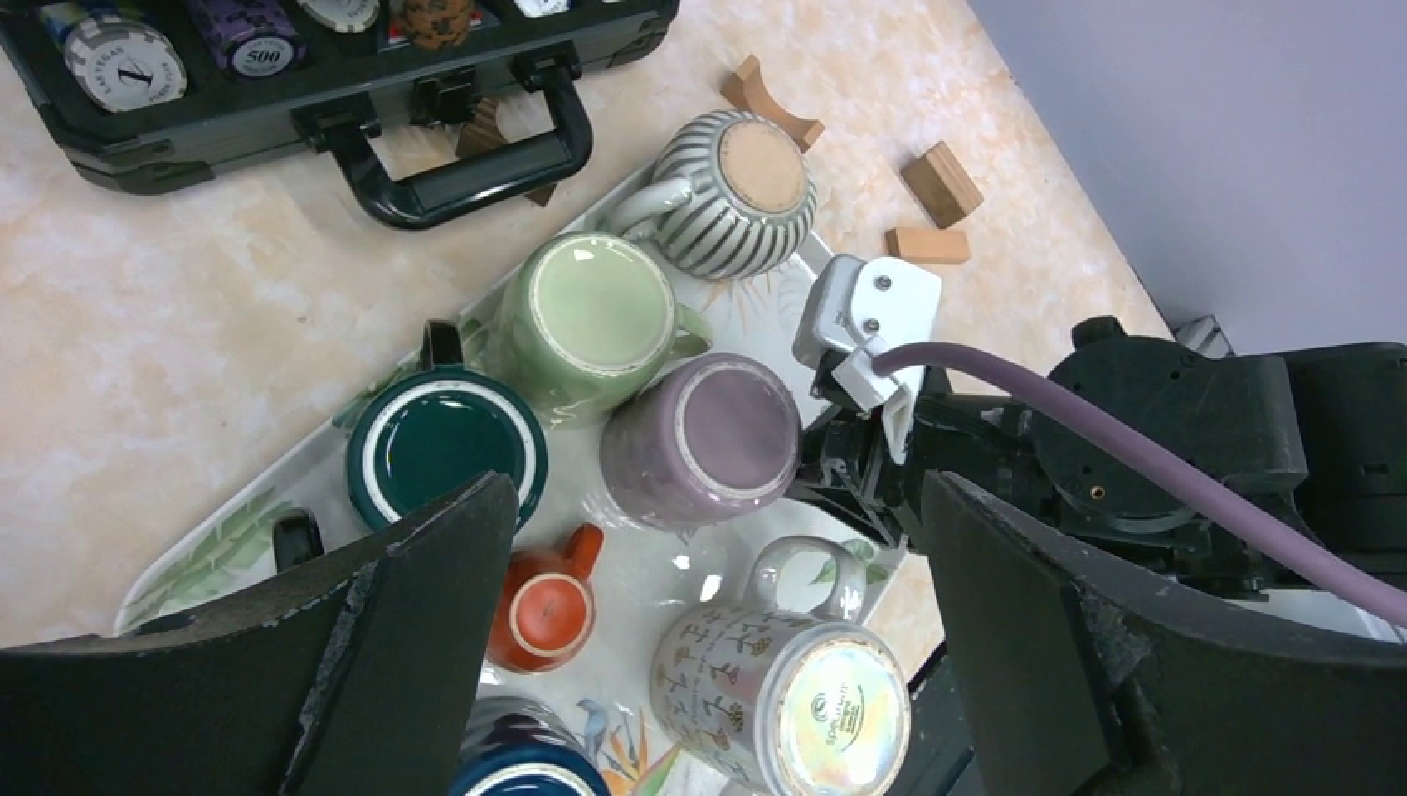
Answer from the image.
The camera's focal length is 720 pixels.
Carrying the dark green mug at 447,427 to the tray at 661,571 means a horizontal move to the right in the frame.
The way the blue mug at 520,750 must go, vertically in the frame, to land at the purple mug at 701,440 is up.
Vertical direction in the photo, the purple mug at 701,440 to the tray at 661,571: down.
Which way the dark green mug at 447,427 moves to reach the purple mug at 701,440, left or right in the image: right.
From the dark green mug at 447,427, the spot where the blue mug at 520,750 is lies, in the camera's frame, 3.4 centimeters right, 13.2 centimeters down and 1.3 centimeters back.
